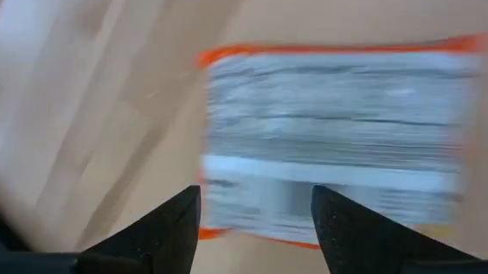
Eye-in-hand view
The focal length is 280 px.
| the red-and-silver ramen packet near (336,140) side-to-side offset | right: 5.5 cm |
